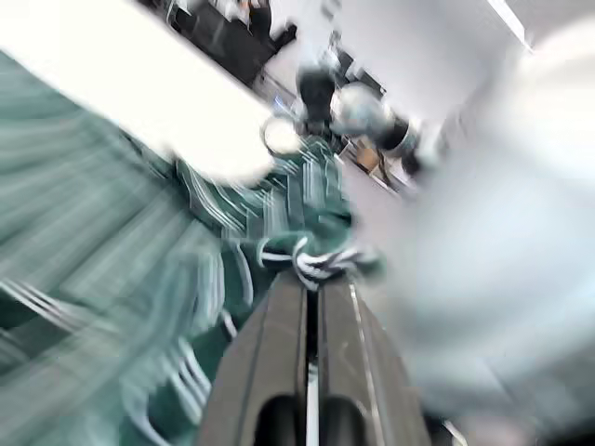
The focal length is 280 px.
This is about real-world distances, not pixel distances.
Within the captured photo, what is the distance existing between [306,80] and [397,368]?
1.090ft

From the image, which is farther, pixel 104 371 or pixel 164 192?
pixel 164 192

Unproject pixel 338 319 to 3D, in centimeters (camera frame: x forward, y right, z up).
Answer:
(6.7, 0.8, -1.8)

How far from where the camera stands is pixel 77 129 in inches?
9.95

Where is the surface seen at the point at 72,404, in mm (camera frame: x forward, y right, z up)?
(125, -104, -72)

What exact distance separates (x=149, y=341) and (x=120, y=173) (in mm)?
147

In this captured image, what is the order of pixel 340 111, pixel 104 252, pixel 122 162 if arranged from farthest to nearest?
pixel 340 111 > pixel 122 162 > pixel 104 252

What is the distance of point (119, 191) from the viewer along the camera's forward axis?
213 millimetres

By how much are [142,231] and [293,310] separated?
17.5 cm

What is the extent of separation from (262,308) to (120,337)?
115 mm

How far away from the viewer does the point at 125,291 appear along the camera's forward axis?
6.33 inches

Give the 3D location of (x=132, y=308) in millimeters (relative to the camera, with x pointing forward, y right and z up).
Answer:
(156, -95, -37)

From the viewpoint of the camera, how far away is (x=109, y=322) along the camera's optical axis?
0.479ft

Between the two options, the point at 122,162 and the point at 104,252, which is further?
the point at 122,162

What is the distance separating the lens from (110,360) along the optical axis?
13.6cm

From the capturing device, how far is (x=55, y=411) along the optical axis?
0.125m

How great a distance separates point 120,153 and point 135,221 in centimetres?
8.5

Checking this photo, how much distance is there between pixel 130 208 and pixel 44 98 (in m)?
0.155

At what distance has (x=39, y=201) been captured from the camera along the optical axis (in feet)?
0.605

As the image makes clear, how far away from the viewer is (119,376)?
0.133m

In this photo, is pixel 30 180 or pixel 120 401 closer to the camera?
pixel 120 401

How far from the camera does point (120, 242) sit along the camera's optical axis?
0.605 feet

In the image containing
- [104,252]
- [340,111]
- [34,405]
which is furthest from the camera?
[340,111]
